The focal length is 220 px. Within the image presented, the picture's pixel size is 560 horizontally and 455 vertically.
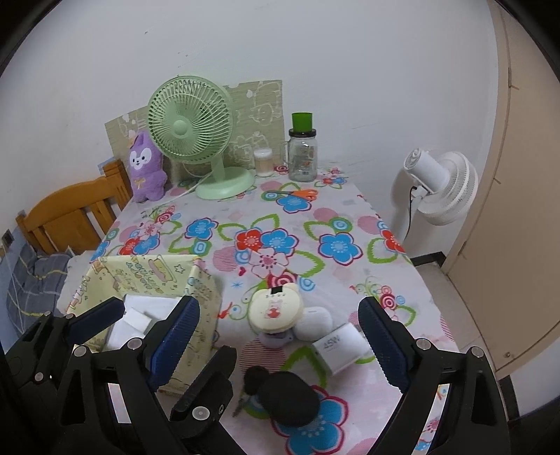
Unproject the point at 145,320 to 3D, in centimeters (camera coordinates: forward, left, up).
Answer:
(23.5, 17.7, -10.7)

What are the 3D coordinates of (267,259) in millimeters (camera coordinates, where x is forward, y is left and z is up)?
(361, 18, -32)

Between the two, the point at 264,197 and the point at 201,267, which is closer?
the point at 201,267

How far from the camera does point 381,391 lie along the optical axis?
0.613ft

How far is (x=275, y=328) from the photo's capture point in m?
0.246

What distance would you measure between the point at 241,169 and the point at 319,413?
2.019 feet

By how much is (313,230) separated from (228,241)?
0.165 m

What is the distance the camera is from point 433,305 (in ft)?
0.862

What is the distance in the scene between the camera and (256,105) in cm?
54.3

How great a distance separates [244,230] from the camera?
1.416ft

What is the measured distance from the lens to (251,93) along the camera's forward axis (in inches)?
20.38

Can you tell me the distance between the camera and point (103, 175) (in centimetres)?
57.1

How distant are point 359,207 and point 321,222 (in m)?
0.113

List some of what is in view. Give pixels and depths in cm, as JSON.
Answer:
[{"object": "white round case", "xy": [313, 321], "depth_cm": 25.4}, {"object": "yellow cartoon-print box", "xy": [147, 276], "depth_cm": 26.7}, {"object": "cream bear-shaped case", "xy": [276, 309], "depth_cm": 27.0}, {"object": "black pouch", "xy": [290, 398], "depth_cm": 18.4}]

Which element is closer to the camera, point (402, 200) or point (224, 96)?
point (224, 96)

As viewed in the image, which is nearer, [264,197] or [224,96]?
[224,96]

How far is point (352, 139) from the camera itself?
0.638 m

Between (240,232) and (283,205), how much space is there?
125mm
